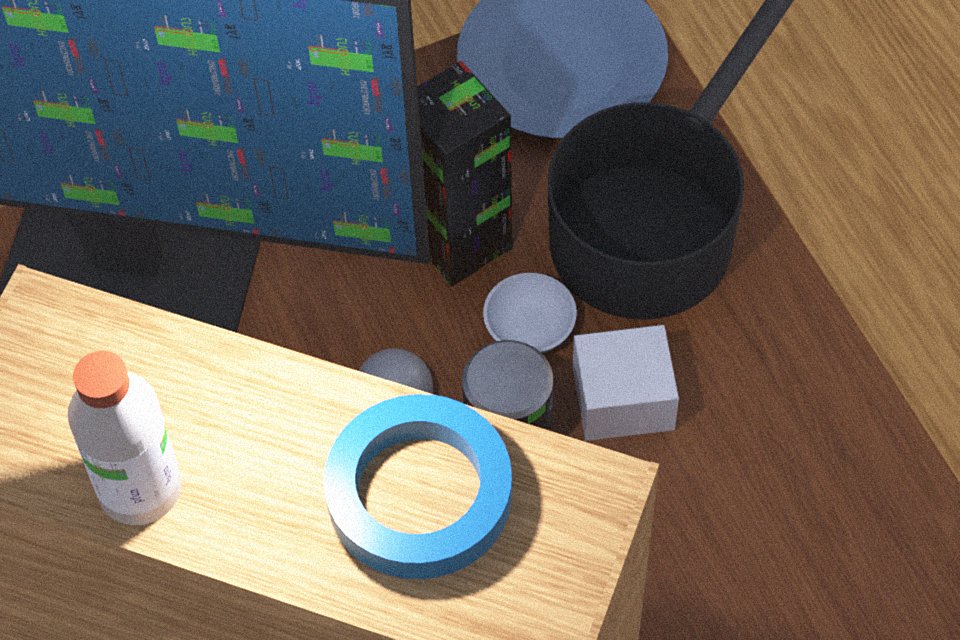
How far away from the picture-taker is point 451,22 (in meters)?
2.970

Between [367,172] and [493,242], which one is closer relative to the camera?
[367,172]

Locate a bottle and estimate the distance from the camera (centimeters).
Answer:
[123, 440], 121.8 centimeters

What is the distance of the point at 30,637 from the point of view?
1525 millimetres

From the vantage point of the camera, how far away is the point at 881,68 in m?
2.915

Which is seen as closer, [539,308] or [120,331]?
[120,331]

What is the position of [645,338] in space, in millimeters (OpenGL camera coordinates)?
(140, -16, -1815)

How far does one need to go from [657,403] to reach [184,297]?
43.5 cm

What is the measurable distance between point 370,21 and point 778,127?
1.431m

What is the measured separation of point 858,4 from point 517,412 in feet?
4.718

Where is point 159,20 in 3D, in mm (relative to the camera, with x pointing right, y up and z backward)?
(-234, 219, -1563)

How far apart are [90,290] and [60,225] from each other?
1.864 feet

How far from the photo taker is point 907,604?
1.750 m

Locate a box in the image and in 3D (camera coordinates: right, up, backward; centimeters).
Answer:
(625,382), at (12.2, -5.2, -179.4)

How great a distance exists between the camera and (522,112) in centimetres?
199.4

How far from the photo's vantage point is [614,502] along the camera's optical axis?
1.307 metres

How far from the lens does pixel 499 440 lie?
4.277 feet

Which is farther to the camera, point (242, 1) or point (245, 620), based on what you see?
point (242, 1)

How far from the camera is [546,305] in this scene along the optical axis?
189.3 cm
